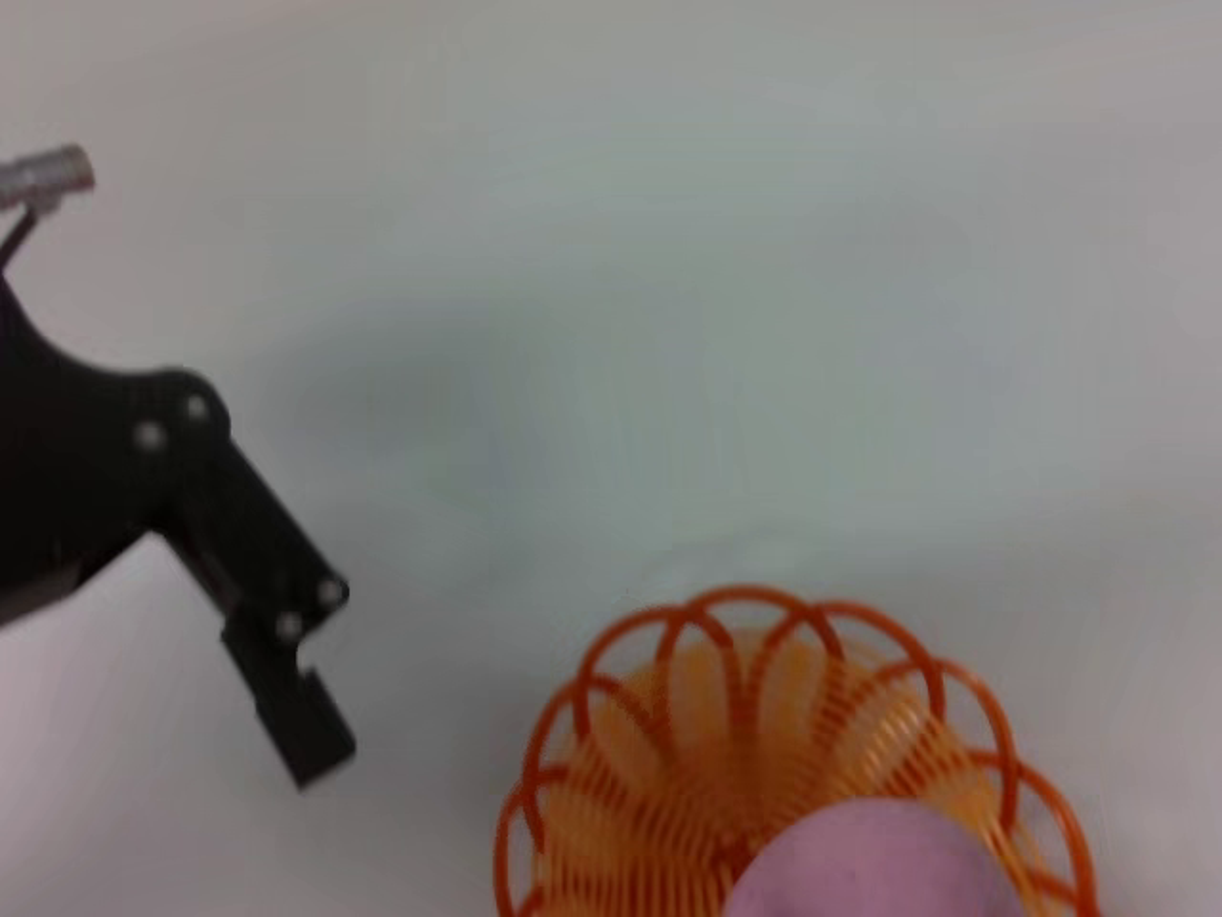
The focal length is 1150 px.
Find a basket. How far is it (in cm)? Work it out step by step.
Location: (749, 726)
Endpoints: (527, 751), (1016, 751)
Apparent size = 1016 - 527 = 489 px
True size ≈ 12.3 cm
Depth = focal length · true size / apparent size = 1150 · 12.3 / 489 = 28.9 cm
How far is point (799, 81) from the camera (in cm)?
45.9
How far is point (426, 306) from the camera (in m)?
0.410
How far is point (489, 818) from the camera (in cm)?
30.6
